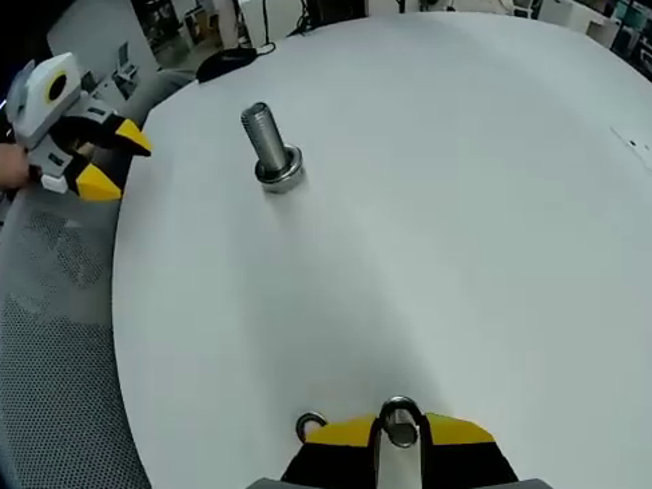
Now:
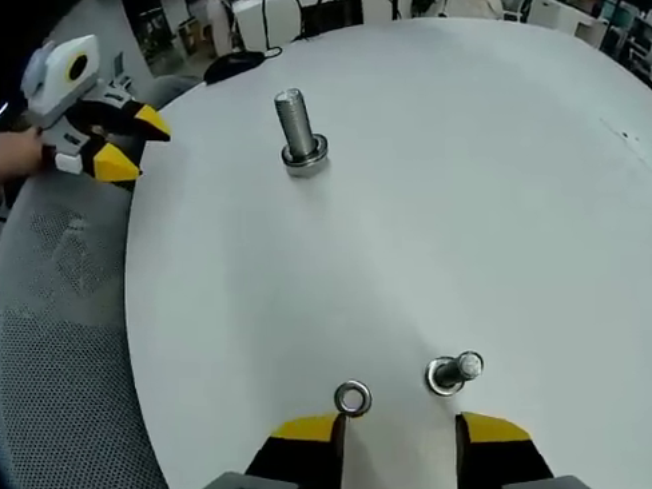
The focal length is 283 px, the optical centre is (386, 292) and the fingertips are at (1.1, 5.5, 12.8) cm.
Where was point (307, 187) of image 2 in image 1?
[283, 202]
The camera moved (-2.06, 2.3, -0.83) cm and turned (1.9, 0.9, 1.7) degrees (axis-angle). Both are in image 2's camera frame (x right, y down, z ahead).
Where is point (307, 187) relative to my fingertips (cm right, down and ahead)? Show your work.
Same point in image 1: (283, 202)
Lens distortion: too large to triangulate
Depth ≈ 19.4 cm
Right of the camera ≈ -5.9 cm
Down from the camera ≈ -7.8 cm
Offset = (right, down, depth) - fingertips = (-5.9, -7.8, 19.4) - (1.1, 5.5, 12.8) = (-7.0, -13.3, 6.6) cm
Between the fingers? no
